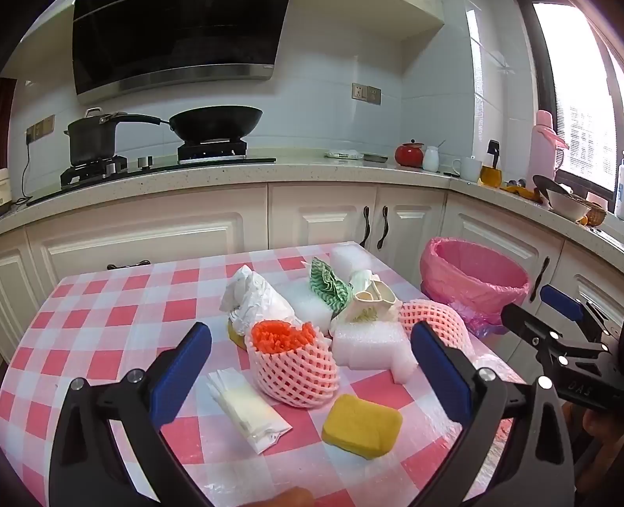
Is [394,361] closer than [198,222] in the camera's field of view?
Yes

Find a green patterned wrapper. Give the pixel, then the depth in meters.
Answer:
(328, 283), 0.316 meters

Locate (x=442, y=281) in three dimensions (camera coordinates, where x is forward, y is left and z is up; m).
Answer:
(0.377, -0.228, -0.048)

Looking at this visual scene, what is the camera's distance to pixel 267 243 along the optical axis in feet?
1.916

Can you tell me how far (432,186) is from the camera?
2.153ft

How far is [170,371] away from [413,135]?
1.342m

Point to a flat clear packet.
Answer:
[249,407]

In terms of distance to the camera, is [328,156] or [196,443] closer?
[196,443]

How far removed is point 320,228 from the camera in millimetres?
617

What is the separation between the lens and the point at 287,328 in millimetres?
225

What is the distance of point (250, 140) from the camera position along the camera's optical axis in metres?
0.968

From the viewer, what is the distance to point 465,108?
0.734 m

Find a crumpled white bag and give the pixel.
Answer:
[253,299]

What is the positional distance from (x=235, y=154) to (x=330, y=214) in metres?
0.335

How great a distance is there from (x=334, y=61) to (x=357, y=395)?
4.230 feet

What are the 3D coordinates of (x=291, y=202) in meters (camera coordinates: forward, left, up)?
(0.560, 0.049, 0.121)

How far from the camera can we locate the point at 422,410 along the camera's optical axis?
8.05 inches

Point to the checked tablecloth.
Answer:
(96, 313)

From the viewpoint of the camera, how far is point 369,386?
0.242 meters

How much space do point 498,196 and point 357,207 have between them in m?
0.411

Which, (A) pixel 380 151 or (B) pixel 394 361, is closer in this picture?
(B) pixel 394 361

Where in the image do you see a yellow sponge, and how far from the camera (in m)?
[361, 425], 0.170 m
